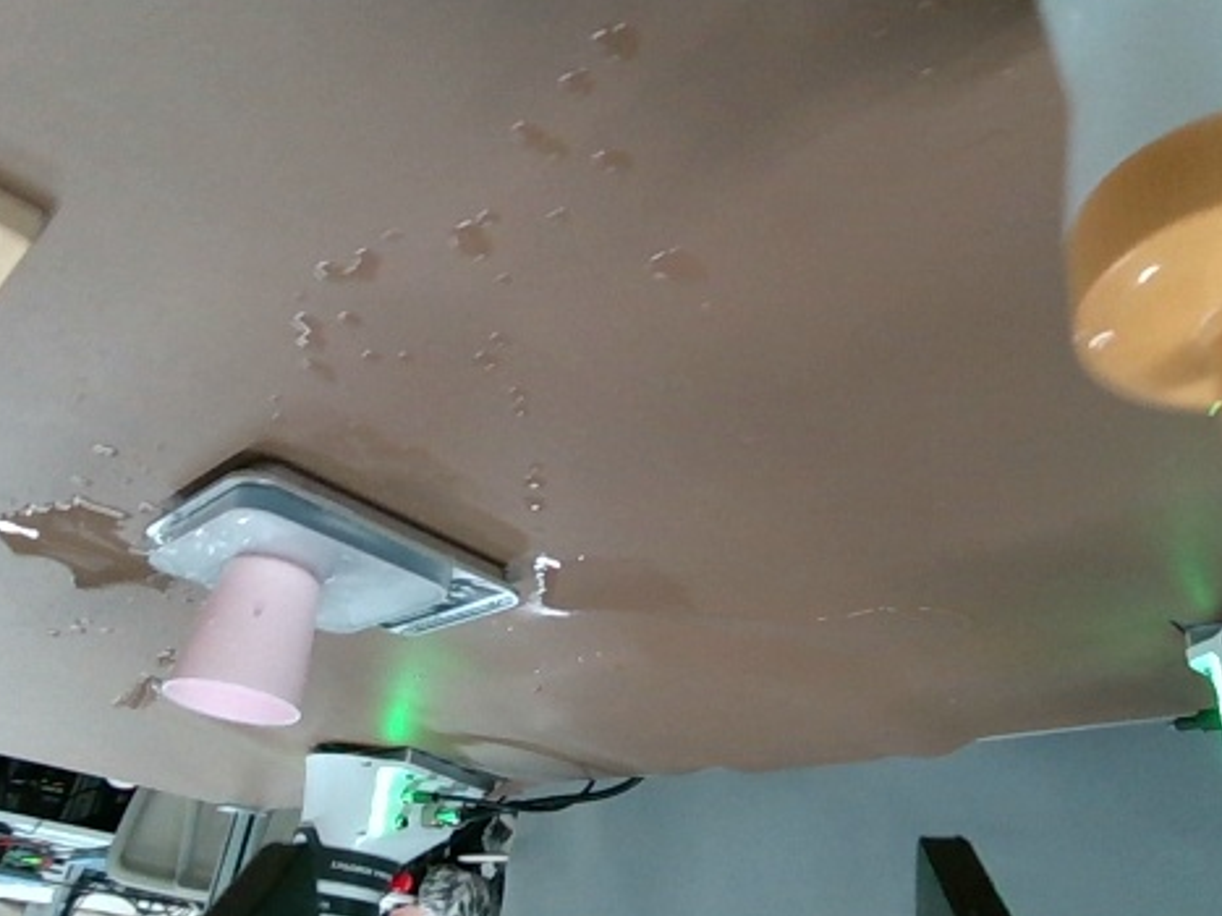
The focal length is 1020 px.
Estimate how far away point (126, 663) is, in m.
1.00
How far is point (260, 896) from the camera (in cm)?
13.0
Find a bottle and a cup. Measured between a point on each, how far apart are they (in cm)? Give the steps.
Bottle: pixel (1204, 9), depth ≈ 18.4 cm
Cup: pixel (249, 650), depth ≈ 56.1 cm
Difference across the image ≈ 38.3 cm
Depth difference = 56.1 - 18.4 = 37.7 cm
Straight-line distance = √(difference across the image² + depth difference²) = √(38.3² + 37.7²) = 53.7 cm
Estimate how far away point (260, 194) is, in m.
0.39
